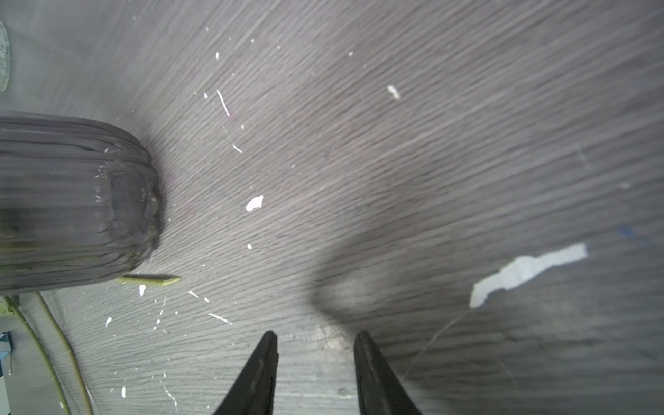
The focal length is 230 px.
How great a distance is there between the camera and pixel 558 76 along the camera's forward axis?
67mm

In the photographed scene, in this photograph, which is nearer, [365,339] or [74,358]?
[365,339]

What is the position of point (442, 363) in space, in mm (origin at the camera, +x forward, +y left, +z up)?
(85, -46, -53)

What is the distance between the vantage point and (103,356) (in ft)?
0.743

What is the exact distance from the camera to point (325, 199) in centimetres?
10.4

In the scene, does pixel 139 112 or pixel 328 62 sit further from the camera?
pixel 139 112

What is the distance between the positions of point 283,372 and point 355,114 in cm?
12.3

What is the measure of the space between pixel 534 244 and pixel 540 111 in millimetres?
37

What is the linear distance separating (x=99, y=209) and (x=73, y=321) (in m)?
0.224

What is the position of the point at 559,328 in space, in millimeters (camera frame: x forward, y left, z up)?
(69, -72, -34)

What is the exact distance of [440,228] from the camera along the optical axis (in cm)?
8.3

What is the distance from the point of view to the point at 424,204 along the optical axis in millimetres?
85

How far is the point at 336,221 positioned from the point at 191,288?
0.115 m

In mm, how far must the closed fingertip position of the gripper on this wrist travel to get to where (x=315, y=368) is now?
27

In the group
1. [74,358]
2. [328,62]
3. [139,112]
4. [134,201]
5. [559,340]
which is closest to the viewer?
[559,340]

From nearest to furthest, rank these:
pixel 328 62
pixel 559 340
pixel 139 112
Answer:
pixel 559 340 < pixel 328 62 < pixel 139 112

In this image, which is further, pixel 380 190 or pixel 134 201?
pixel 134 201

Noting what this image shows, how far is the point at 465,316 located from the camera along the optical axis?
0.265 ft

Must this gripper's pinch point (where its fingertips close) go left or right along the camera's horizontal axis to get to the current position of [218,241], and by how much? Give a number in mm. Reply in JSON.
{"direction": "left", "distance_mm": 59}

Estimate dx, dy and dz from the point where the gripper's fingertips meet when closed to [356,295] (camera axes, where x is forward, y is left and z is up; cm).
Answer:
(0.5, -1.7, 1.6)

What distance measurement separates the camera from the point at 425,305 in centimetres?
8.7

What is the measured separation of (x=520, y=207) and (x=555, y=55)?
0.042 meters

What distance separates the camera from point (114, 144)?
14.8 centimetres

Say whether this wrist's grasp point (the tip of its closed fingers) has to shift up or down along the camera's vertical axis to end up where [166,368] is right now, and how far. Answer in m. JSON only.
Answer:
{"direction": "down", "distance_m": 0.062}

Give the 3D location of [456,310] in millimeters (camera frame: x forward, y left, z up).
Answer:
(82, -49, -34)

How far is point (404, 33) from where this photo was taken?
0.085 meters

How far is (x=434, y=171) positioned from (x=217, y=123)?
0.116 metres
